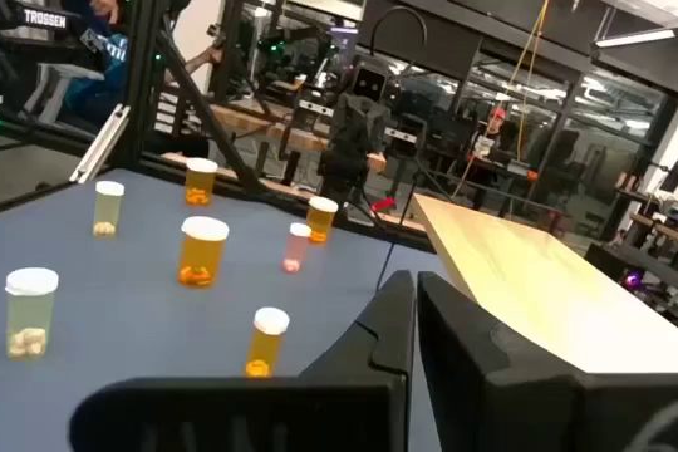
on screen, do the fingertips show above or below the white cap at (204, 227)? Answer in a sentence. The fingertips appear below the white cap at (204, 227) in the frame.
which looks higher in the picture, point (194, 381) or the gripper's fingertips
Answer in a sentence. The gripper's fingertips are higher in the picture.
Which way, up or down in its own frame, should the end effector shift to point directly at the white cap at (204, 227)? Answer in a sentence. In the gripper's own frame, pointing straight at the white cap at (204, 227) requires the gripper to move down.
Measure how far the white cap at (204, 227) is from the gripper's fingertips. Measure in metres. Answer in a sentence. Measured from the fingertips, the white cap at (204, 227) is 0.409 m away.
